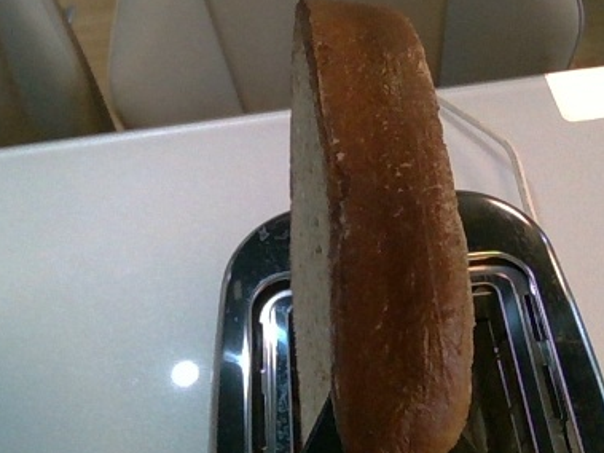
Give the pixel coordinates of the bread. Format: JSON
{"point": [391, 294]}
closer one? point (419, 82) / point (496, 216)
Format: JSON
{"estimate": "point (419, 82)"}
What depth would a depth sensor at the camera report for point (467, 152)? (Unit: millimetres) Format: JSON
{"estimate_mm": 551}
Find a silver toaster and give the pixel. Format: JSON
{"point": [246, 389]}
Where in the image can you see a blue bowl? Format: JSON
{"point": null}
